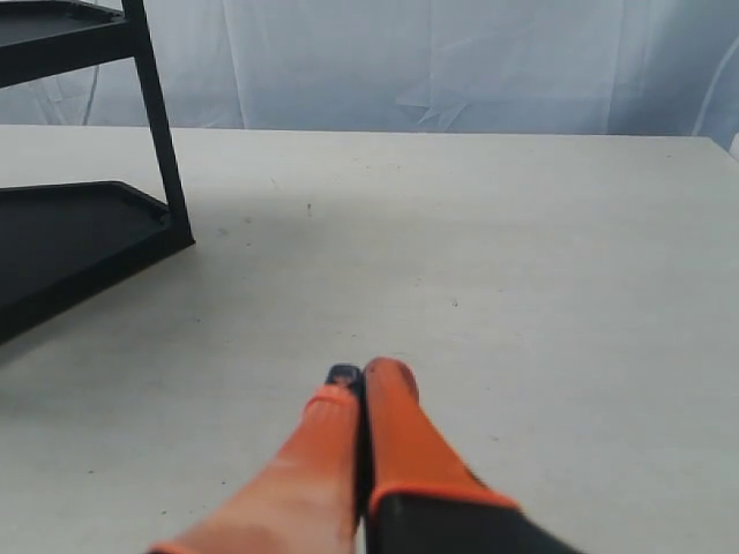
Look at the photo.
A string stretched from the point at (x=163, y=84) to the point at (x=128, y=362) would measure 18.2 inches.
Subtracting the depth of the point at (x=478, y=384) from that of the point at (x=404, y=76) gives 13.1 inches.
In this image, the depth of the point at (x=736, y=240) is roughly 18.3 inches.
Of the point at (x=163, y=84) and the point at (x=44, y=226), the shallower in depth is the point at (x=44, y=226).
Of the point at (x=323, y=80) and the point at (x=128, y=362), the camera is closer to the point at (x=128, y=362).
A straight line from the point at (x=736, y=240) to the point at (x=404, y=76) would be 15.1 inches long.
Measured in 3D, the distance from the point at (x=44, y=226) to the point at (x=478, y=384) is 14.2 inches.
